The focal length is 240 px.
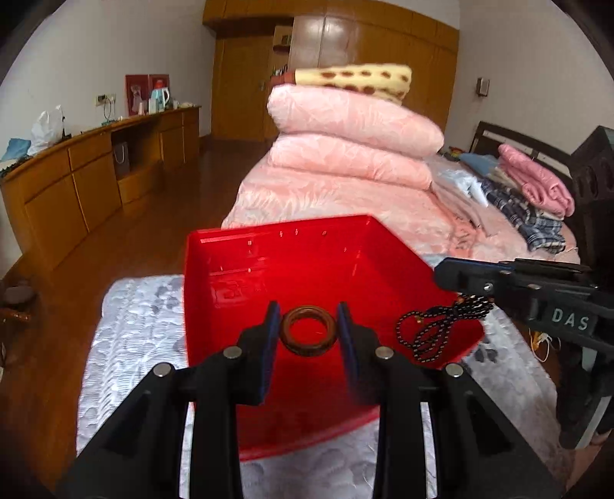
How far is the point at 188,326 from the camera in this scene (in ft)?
0.499

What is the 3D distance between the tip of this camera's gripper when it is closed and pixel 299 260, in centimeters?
19.1

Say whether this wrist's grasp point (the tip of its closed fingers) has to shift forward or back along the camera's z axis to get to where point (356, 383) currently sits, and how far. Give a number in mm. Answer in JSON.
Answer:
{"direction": "back", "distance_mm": 62}

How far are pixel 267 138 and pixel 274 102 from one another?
3.065 m

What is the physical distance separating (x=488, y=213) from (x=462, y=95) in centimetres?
266.0

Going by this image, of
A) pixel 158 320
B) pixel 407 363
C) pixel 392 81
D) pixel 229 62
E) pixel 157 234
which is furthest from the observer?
pixel 229 62

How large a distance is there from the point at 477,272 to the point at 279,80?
0.866 metres

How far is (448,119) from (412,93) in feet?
2.135

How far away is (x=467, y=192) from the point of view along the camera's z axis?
34.20 inches

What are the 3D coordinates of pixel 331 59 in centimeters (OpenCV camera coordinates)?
(29.1, -246.5, 227.5)

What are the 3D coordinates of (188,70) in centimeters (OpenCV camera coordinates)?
(-157.9, -239.7, 210.7)

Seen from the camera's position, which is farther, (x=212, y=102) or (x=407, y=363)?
(x=212, y=102)

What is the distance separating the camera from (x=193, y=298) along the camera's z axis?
195 millimetres

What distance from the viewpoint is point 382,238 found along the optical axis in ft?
1.010

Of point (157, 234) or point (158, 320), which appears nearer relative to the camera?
point (158, 320)

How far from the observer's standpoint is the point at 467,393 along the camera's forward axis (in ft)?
0.167

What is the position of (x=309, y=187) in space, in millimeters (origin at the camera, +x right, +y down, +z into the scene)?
(3, -197, 703)

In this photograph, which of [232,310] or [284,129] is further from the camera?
[284,129]

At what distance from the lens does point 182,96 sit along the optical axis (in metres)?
2.224

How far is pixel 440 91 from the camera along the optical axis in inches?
92.33

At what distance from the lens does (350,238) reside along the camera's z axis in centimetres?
33.4

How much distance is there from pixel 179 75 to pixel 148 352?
3.240 metres

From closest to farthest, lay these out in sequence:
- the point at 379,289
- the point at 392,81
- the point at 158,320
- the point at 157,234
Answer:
the point at 158,320, the point at 379,289, the point at 392,81, the point at 157,234

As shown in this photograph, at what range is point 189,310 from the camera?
0.550 ft

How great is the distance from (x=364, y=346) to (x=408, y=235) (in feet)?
2.135

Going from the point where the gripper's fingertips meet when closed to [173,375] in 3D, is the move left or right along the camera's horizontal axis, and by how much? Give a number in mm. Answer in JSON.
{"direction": "left", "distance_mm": 44}

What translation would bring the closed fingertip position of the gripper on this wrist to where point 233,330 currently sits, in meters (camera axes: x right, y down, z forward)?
(-0.076, 0.045, 0.092)
